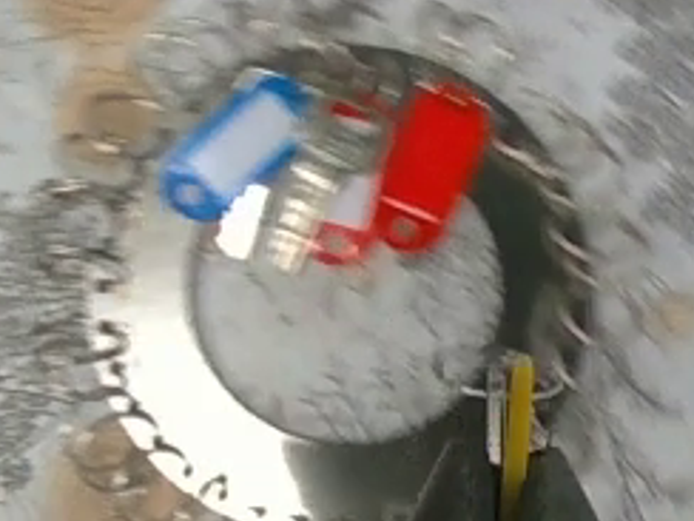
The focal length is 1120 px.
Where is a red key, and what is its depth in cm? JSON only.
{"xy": [439, 138], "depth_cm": 31.2}
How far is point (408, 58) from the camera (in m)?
0.320
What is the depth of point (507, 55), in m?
0.325
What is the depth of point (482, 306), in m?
0.319
